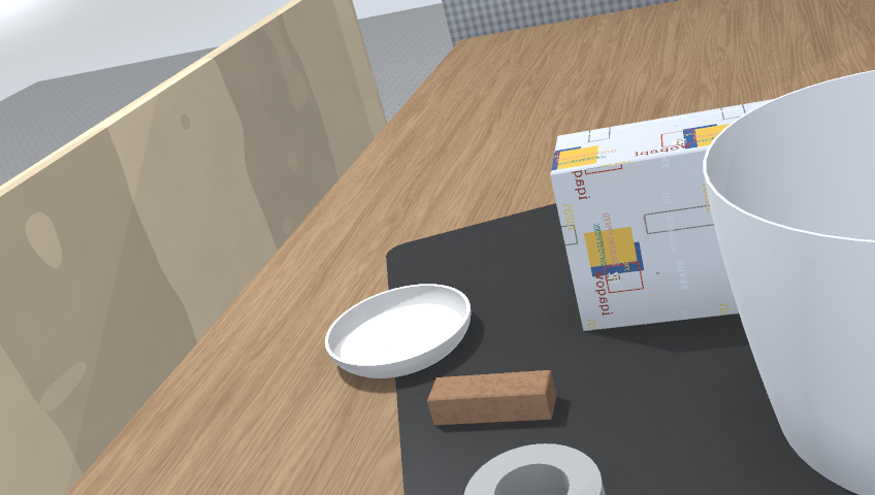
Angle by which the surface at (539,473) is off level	90 degrees
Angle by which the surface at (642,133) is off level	0 degrees
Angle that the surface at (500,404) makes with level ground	90 degrees
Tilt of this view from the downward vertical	65 degrees
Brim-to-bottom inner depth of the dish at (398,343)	11 mm
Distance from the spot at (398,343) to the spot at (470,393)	98 mm
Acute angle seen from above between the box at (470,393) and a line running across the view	14 degrees
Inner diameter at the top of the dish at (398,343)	85 mm
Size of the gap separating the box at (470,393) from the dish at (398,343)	31 mm
